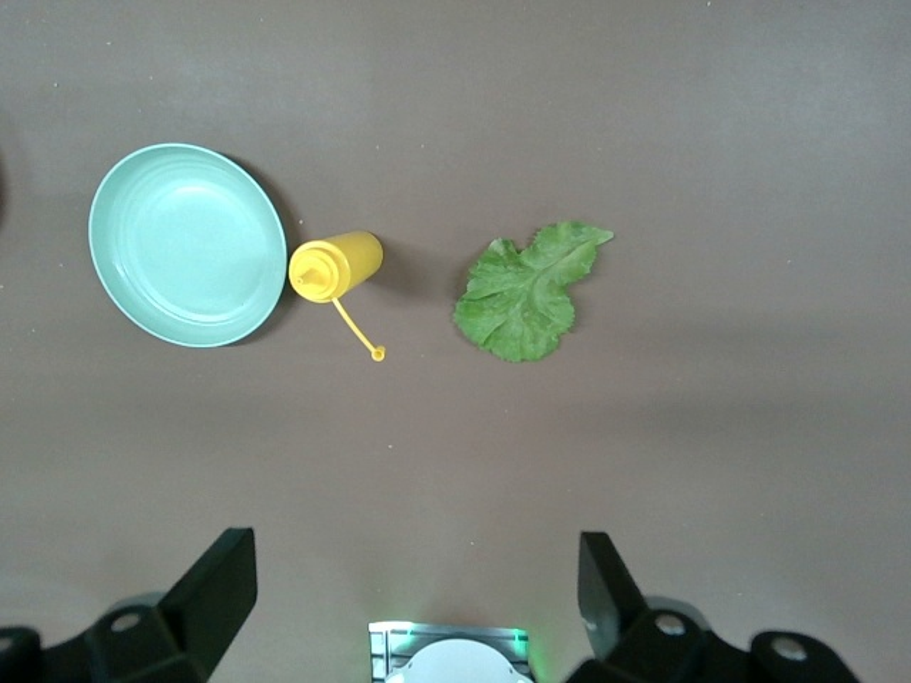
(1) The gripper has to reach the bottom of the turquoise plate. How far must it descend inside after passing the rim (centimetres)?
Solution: 2.0
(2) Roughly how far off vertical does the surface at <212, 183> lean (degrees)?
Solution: 78
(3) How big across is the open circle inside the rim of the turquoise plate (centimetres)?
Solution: 18.6
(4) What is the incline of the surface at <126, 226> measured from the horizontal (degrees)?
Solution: 18
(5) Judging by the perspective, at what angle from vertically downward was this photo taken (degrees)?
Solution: 16
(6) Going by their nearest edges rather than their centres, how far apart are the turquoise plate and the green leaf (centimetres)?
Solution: 16.8
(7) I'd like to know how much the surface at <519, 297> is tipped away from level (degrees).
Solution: 7
